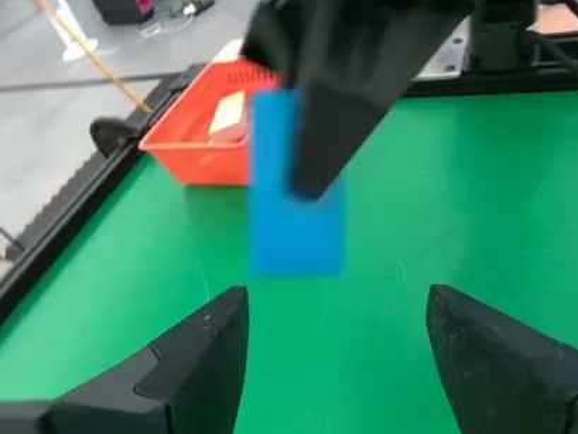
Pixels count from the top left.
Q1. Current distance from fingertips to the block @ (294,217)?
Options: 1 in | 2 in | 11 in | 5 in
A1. 2 in

